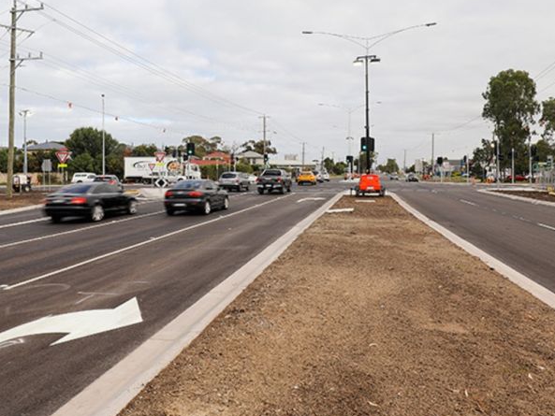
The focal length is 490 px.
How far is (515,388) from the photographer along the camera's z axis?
396 cm

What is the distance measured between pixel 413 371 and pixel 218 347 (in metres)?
1.86

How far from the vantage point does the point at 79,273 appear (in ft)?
30.4

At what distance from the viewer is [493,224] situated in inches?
697

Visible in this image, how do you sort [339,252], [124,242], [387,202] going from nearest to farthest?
[339,252], [124,242], [387,202]

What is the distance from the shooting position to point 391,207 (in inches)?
953

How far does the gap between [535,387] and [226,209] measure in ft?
67.3

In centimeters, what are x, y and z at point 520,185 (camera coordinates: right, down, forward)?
(3383, -314, 6663)

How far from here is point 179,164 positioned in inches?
2475

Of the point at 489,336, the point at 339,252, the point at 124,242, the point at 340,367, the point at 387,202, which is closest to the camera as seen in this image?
the point at 340,367

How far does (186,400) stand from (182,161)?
2430 inches

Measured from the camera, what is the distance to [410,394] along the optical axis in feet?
12.7

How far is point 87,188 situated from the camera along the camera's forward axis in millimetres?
19314

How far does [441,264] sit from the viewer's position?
30.5ft

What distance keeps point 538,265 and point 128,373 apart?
8.66 metres

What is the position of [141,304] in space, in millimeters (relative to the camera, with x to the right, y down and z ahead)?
(-1867, 1324, 7000)

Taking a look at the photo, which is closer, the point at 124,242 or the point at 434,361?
the point at 434,361

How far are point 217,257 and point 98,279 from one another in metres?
2.70

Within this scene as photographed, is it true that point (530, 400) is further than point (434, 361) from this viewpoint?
No

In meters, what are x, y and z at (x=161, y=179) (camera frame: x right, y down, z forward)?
(-12.13, -3.12, 52.27)

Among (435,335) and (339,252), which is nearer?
(435,335)

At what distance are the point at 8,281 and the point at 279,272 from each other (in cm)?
458

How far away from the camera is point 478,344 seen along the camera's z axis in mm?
4953
